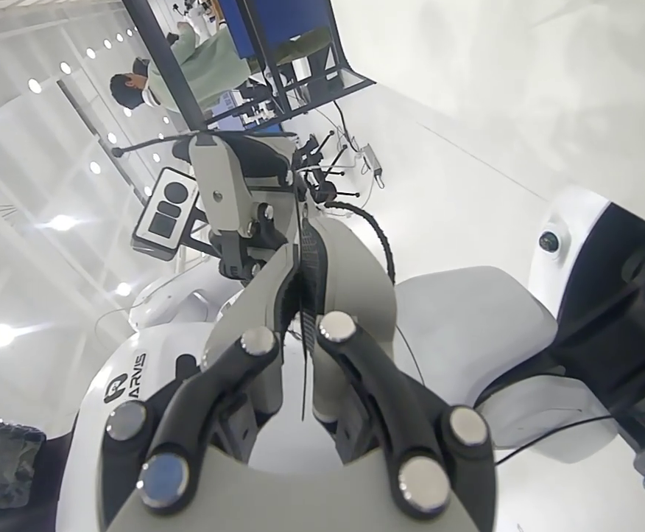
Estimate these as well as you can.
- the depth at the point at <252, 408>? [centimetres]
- Depth: 8.7 cm.
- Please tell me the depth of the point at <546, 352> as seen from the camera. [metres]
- It's 0.469 m away.
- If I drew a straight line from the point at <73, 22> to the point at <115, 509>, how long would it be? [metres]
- About 7.343 m.
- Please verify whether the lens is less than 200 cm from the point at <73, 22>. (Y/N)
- N
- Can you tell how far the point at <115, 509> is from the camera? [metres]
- Estimated at 0.059 m.
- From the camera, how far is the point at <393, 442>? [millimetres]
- I'd say 68 mm.
